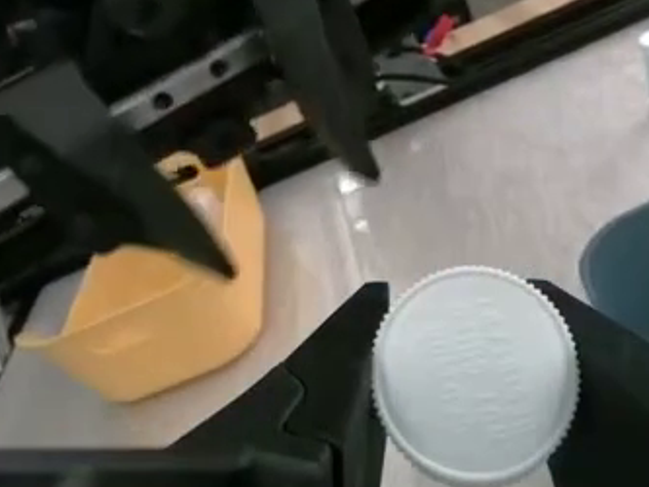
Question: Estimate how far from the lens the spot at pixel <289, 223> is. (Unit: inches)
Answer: 21.7 inches.

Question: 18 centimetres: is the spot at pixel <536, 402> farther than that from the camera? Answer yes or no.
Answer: No.

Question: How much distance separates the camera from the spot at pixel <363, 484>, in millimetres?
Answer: 75 millimetres.

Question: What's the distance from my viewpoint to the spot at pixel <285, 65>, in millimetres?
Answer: 172 millimetres.

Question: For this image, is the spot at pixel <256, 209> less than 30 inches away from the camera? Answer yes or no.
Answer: Yes.

